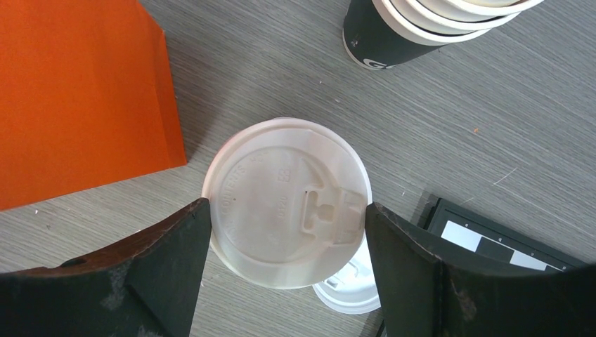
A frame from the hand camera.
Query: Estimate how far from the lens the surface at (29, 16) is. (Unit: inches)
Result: 3.7 inches.
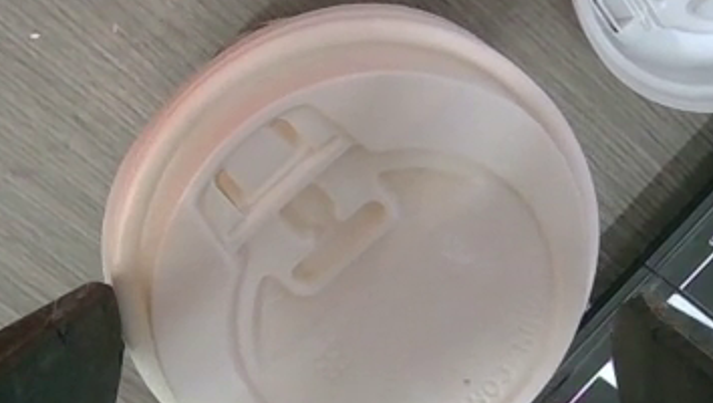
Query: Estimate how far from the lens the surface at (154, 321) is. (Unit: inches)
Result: 5.8 inches.
